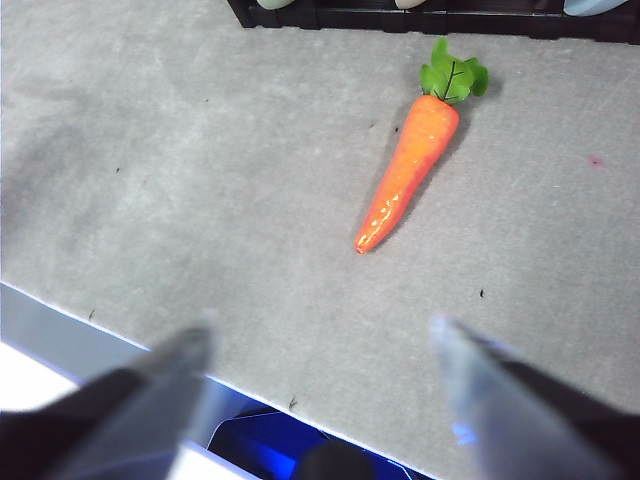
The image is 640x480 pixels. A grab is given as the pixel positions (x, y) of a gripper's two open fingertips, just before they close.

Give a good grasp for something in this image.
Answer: [[386, 151], [442, 177]]

